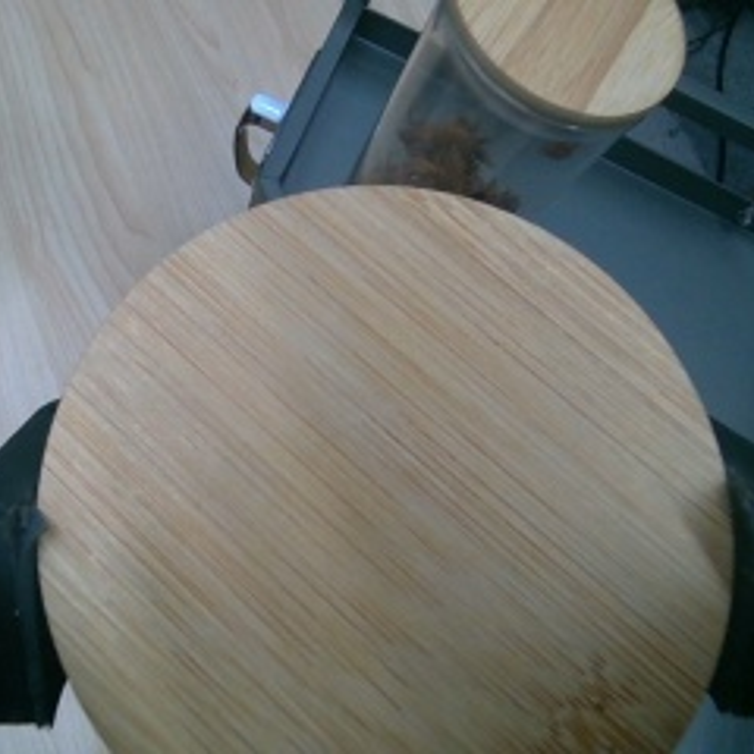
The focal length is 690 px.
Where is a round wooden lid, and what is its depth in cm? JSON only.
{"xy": [384, 545], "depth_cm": 7.0}
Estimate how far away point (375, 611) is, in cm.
6.9
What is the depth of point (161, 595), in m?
0.07
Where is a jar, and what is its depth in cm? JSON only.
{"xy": [532, 76], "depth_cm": 16.8}
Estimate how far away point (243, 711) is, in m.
0.07
